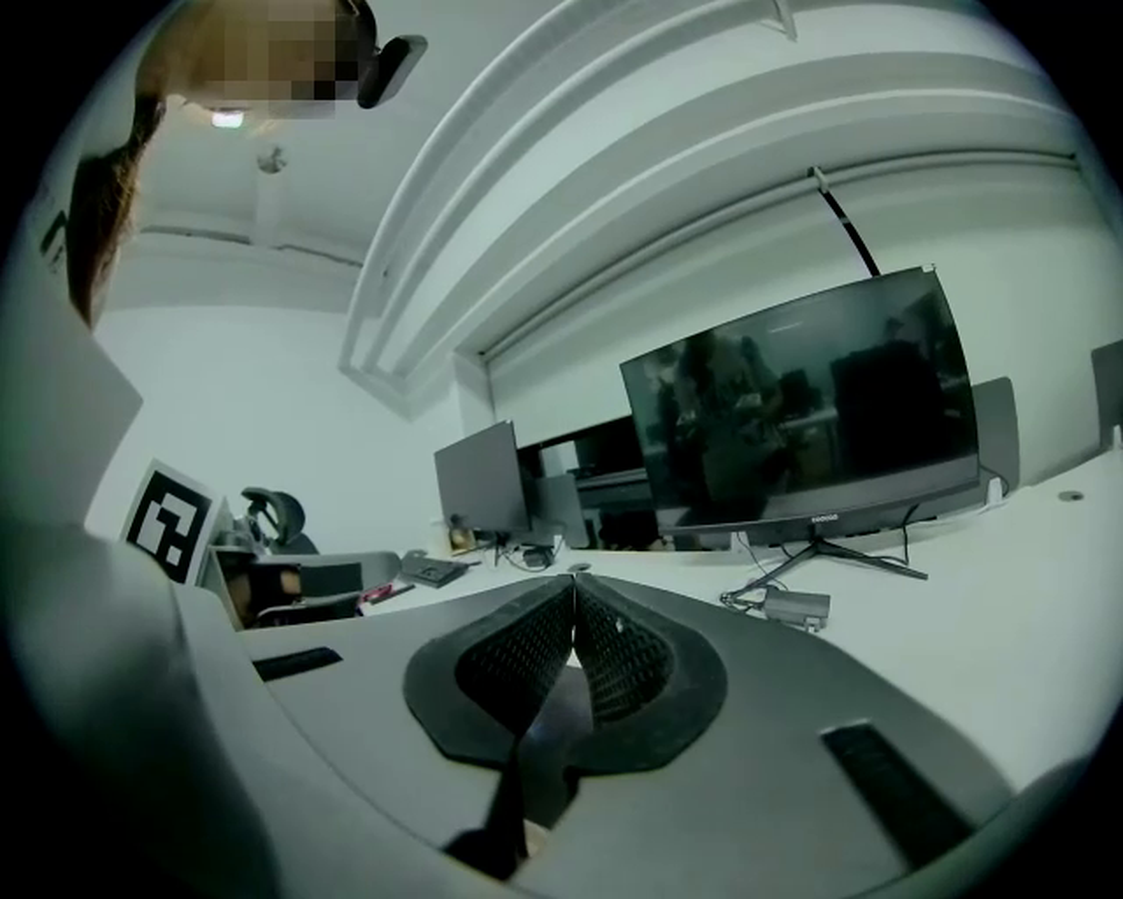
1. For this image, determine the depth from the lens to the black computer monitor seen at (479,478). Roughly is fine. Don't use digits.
nine hundred twenty millimetres
